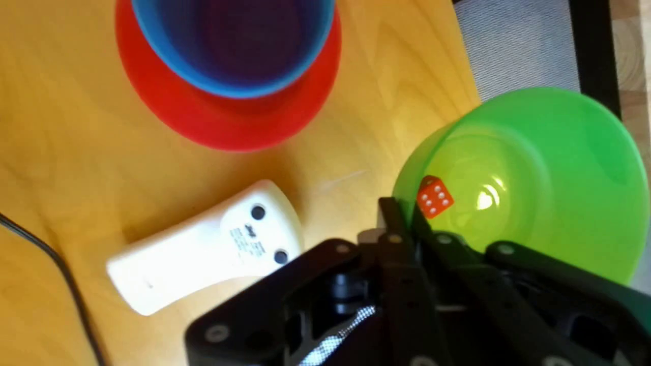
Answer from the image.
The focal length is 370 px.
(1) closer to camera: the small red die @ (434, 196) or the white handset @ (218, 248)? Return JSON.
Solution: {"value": "small red die"}
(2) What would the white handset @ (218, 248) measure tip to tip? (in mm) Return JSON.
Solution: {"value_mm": 133}
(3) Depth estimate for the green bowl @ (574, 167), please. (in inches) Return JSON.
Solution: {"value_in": 7.5}
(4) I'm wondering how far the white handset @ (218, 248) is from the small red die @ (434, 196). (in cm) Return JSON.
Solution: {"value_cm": 14.3}
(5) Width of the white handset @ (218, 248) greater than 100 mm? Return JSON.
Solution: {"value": false}
